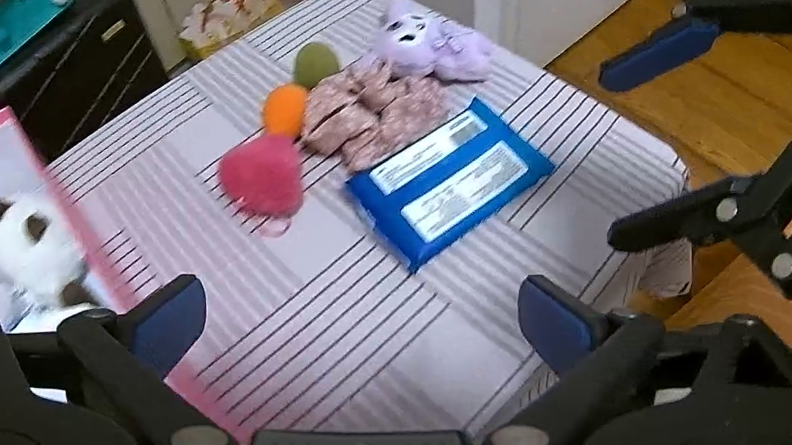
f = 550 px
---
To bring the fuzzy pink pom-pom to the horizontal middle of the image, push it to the right.
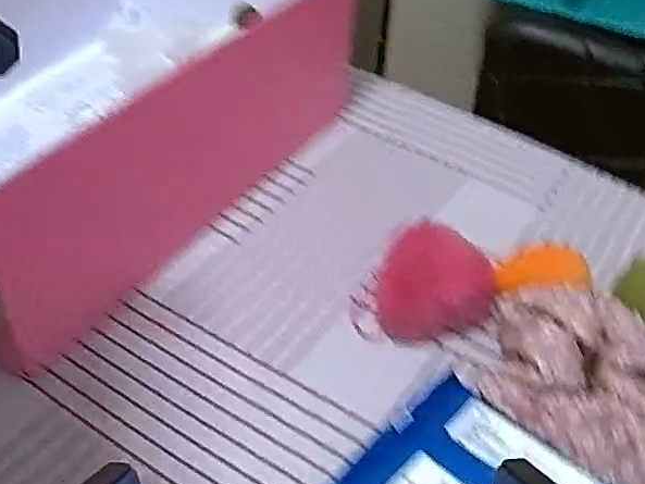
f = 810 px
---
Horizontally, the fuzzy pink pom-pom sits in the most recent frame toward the right.
